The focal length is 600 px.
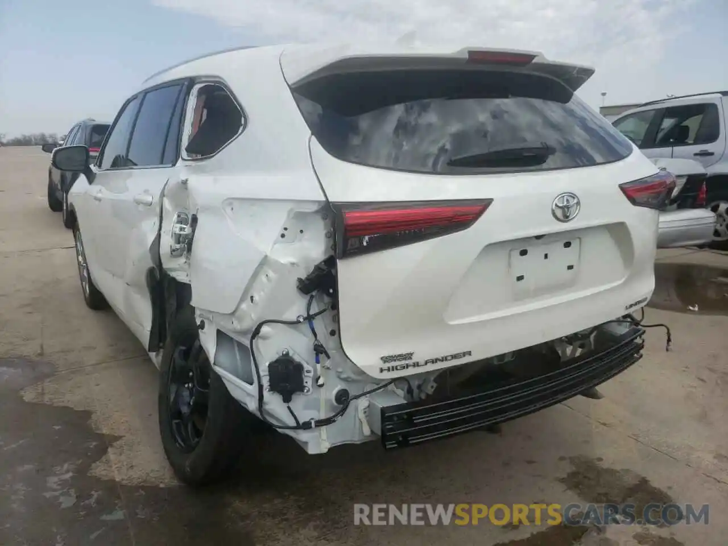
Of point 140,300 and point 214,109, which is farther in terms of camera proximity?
point 140,300

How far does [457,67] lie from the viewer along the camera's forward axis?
7.60ft

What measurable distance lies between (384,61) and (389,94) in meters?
0.12

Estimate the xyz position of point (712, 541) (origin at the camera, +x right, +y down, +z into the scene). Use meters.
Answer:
(1.44, 1.11, 2.49)

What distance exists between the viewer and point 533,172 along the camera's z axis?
2293 millimetres

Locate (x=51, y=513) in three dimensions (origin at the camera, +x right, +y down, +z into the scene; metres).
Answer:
(-1.41, 1.08, 2.71)

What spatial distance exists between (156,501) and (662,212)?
533 centimetres

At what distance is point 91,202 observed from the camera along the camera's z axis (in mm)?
4422

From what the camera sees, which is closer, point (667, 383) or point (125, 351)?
point (667, 383)

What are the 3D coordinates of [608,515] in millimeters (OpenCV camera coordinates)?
(1086, 1076, 2670)

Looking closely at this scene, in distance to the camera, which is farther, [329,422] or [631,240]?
[631,240]

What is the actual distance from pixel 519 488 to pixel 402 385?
1081mm

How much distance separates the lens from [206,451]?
2635 millimetres

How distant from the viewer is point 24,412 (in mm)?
3676

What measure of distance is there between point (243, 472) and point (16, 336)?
10.2 ft

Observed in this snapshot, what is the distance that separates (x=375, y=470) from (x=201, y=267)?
4.67ft

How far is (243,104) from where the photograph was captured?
2.50 m

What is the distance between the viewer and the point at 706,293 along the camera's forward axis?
19.7 ft

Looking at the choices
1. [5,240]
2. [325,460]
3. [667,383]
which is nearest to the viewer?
[325,460]

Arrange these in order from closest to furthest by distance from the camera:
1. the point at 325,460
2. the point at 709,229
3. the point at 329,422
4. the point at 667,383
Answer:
the point at 329,422, the point at 325,460, the point at 667,383, the point at 709,229

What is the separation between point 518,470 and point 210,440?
153 centimetres

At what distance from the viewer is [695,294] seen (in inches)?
235

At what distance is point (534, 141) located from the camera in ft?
7.89
